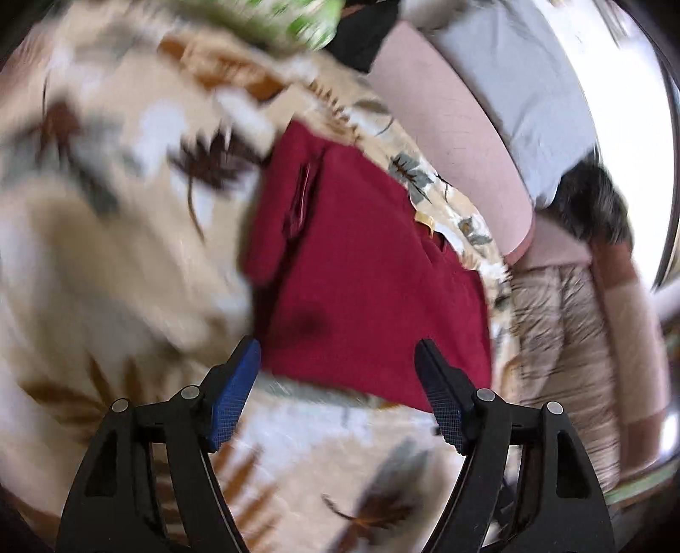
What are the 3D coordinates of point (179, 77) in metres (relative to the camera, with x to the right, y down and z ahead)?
(-0.138, -0.175, 0.147)

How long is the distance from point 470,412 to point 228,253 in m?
0.15

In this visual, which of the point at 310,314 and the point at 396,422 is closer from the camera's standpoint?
the point at 310,314

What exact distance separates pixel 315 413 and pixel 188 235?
0.14 meters

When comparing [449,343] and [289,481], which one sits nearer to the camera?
[289,481]

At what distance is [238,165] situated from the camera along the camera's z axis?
18.1cm

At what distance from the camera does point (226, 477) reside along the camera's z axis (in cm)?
10.4

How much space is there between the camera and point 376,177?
293 millimetres

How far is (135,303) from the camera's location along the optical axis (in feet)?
0.31

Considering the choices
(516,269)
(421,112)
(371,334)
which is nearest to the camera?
(371,334)

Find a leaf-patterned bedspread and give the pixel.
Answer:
(106,255)

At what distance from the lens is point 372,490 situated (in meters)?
0.16

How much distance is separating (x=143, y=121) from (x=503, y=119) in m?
0.69

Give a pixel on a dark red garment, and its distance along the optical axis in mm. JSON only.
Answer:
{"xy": [361, 264], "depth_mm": 190}

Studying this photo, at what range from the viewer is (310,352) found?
15.0 centimetres

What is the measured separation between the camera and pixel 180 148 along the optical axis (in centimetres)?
14.7

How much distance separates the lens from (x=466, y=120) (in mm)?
408

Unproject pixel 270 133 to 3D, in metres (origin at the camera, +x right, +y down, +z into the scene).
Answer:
(-0.058, -0.128, 0.203)

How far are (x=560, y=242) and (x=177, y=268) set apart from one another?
1.00 meters
